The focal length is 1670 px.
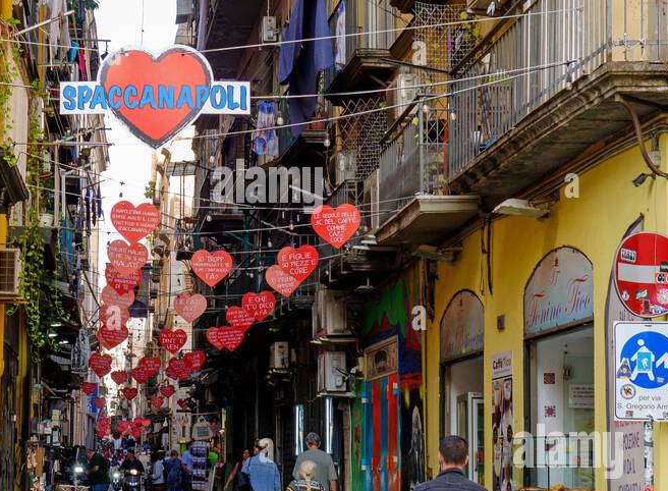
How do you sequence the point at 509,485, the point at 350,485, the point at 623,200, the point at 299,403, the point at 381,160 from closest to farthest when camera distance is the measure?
1. the point at 623,200
2. the point at 509,485
3. the point at 381,160
4. the point at 350,485
5. the point at 299,403

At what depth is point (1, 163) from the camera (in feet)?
53.7

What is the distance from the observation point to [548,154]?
1586cm

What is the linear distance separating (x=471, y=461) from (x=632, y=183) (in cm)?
706

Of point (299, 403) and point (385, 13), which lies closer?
point (385, 13)

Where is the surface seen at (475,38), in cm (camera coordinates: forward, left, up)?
(2035, -171, 251)

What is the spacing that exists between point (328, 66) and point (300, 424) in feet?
35.2

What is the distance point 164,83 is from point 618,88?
14.1 feet

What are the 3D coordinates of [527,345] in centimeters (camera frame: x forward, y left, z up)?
(1779, -205, -106)

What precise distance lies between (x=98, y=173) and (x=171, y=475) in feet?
66.1

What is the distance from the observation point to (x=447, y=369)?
2210 centimetres

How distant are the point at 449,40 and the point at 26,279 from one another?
6.32 metres

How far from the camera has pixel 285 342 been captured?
3681cm

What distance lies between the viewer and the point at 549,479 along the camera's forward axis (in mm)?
17478

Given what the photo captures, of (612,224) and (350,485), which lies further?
(350,485)

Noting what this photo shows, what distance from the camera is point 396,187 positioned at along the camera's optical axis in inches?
885

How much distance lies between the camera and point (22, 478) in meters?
25.6

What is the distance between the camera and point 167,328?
2812 inches

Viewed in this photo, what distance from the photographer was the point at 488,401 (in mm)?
19411

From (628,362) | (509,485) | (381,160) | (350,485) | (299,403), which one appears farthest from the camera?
(299,403)

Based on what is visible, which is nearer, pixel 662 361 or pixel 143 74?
pixel 662 361

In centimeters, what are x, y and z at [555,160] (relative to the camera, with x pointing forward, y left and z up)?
(1617, -213, 82)

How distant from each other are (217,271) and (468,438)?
293 inches
